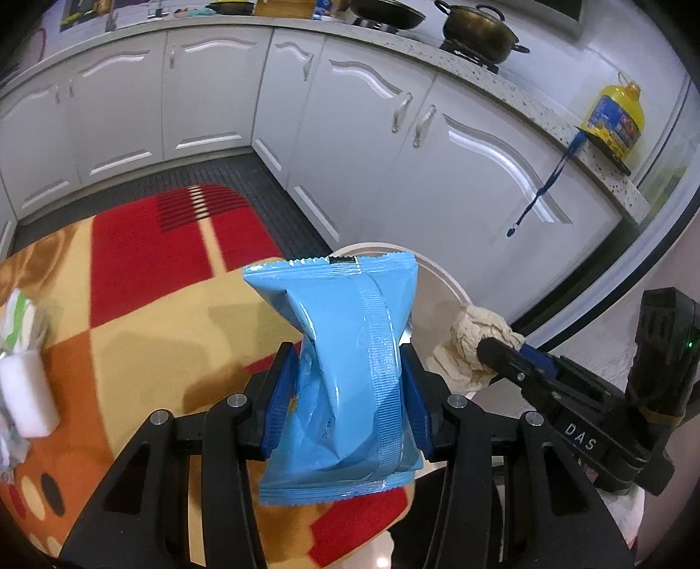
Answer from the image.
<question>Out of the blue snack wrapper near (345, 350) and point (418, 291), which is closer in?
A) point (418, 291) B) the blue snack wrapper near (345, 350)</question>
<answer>B)</answer>
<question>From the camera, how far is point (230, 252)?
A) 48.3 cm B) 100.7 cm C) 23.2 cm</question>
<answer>C)</answer>
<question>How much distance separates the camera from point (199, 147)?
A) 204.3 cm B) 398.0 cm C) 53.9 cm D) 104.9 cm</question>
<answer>D)</answer>
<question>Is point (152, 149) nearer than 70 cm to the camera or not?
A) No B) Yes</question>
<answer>A)</answer>
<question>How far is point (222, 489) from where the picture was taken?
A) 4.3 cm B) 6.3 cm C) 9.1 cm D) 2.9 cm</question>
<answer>A)</answer>
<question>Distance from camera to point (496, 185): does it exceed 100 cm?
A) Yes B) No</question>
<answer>B)</answer>
